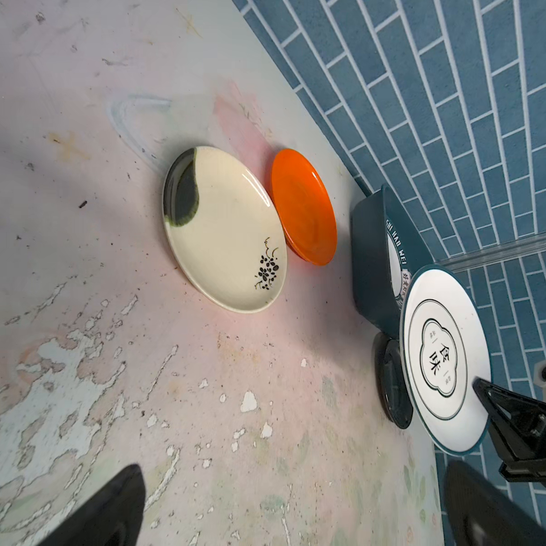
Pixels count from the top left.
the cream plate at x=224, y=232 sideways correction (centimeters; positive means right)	-7
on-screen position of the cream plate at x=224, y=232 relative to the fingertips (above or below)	above
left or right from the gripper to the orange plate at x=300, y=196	right
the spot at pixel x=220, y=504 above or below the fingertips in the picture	below
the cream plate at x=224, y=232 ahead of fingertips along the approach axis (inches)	9
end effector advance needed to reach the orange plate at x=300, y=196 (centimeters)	38
